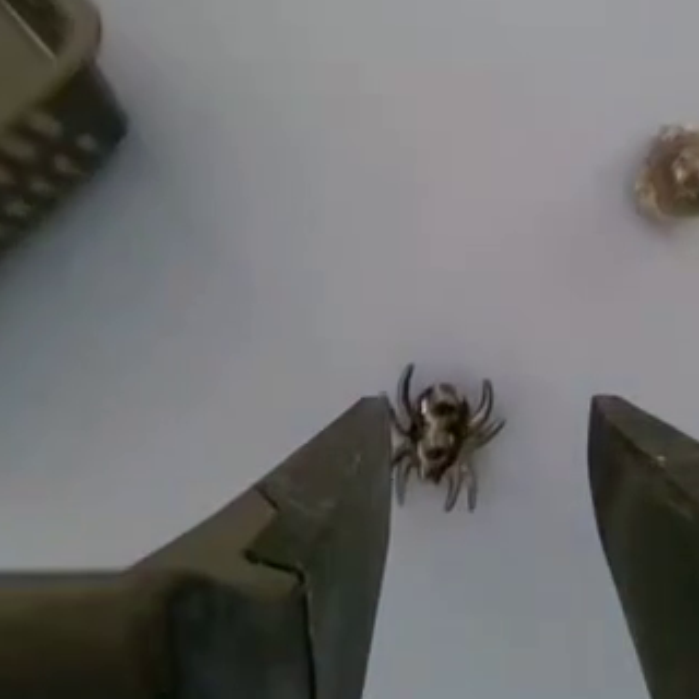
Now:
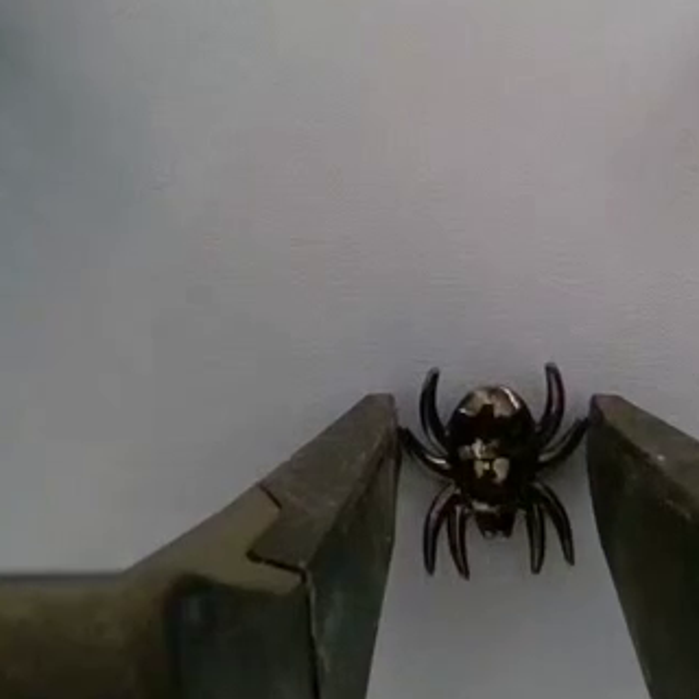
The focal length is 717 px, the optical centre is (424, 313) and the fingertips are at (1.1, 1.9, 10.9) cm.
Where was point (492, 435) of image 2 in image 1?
[442, 417]
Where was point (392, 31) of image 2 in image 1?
[407, 155]
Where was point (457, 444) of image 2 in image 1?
[418, 418]
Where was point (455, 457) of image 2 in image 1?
[415, 426]
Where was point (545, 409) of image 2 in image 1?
[479, 403]
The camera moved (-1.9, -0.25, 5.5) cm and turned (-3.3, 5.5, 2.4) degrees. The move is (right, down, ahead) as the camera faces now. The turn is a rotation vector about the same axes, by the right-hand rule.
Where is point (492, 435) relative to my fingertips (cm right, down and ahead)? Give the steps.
In image 1: (442, 417)
Lens distortion: small
With the camera's turn undone = (442, 417) rotated by (3.3, -5.5, -2.4) degrees = (377, 376)
Shift in x = 377 − 492 = -115 px
Pixels from centre = 377 − 424 = -47 px
Depth = (focal length × move right − pixels from centre × move ahead) / shift = (717 × (-1.9) − (-47) × 5.5) / (-115) = (-1362.3 − (-258.5)) / (-115) = -1103.8 / (-115) = 9.6 cm
Right of the camera = (x − centre x) × depth / focal length = (492 − 424) × 9.6 / 717 = 0.9 cm
Down from the camera = (y − centre y) × depth / focal length = (435 − 313) × 9.6 / 717 = 1.6 cm
Offset = (right, down, depth) − fingertips = (0.9, 1.6, 9.6) − (1.1, 1.9, 10.9) = (-0.2, -0.3, -1.3) cm
Between the fingers? yes
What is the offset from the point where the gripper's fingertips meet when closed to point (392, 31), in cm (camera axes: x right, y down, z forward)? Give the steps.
In image 1: (407, 155)
Lens distortion: small
With the camera's turn undone = (407, 155) rotated by (3.3, -5.5, -2.4) degrees = (329, 112)
Shift in y = 112 − 31 = 81 px
Pixels from centre = 112 − 313 = -201 px
Depth = (focal length × move down − pixels from centre × move ahead) / shift = (717 × (-0.25) − (-201) × 5.5) / 81 = (-179.25 − (-1105.5)) / 81 = 926.25 / 81 = 11.4 cm
Right of the camera = (x − centre x) × depth / focal length = (392 − 424) × 11.4 / 717 = -0.5 cm
Down from the camera = (y − centre y) × depth / focal length = (31 − 313) × 11.4 / 717 = -4.5 cm
Offset = (right, down, depth) − fingertips = (-0.5, -4.5, 11.4) − (1.1, 1.9, 10.9) = (-1.6, -6.4, 0.5) cm
Between the fingers? no
